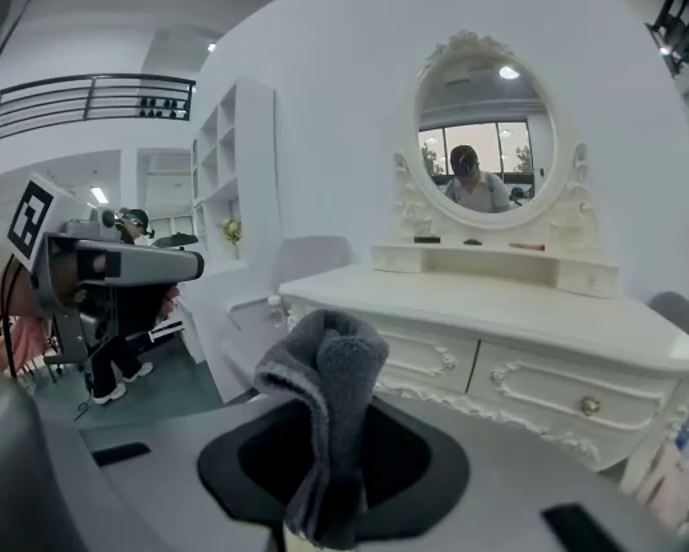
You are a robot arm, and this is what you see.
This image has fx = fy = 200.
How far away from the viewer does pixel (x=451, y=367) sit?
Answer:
0.310 m.
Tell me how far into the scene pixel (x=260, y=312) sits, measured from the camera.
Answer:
1.090 m.
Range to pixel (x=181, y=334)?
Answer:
1.303 m.
